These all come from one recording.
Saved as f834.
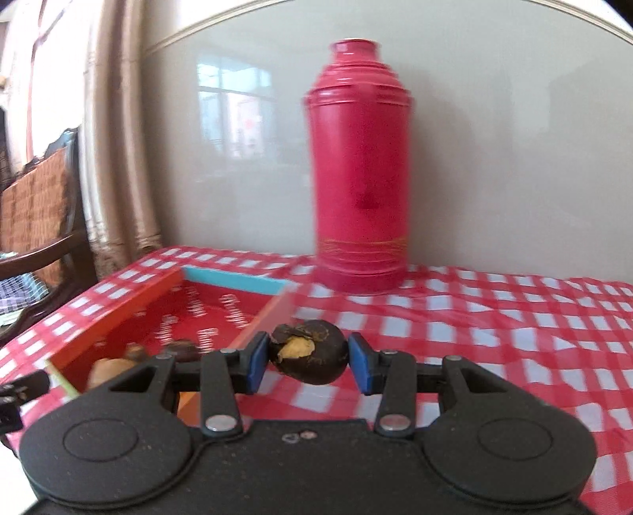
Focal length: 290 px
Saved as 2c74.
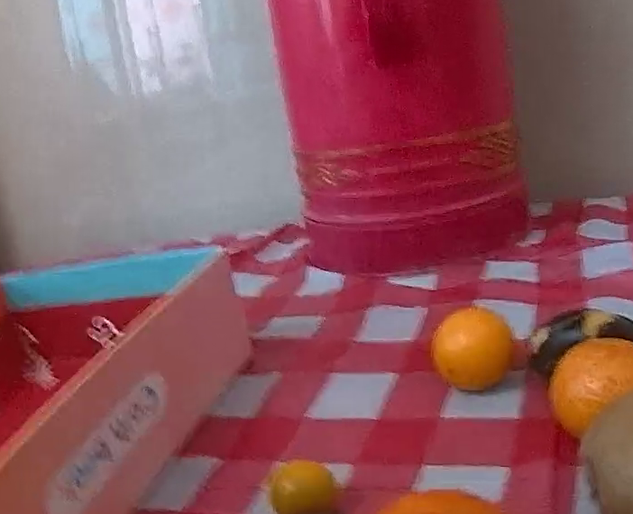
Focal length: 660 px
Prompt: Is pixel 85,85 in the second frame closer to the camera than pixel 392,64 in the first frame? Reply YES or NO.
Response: NO

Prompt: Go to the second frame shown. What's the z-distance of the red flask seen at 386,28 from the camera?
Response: 34.5 centimetres

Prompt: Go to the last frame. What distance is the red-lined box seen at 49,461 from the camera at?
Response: 19.7 centimetres

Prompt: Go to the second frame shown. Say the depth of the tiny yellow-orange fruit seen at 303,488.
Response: 20.4 centimetres

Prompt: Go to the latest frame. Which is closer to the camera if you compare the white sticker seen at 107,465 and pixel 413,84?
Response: the white sticker seen at 107,465

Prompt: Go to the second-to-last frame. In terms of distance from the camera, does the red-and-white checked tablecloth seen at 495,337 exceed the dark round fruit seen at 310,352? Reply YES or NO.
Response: YES

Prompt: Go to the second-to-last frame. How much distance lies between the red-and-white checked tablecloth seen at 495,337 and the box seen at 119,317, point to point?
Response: 44.4 centimetres

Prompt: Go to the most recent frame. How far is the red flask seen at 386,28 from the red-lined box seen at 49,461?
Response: 26.5 centimetres

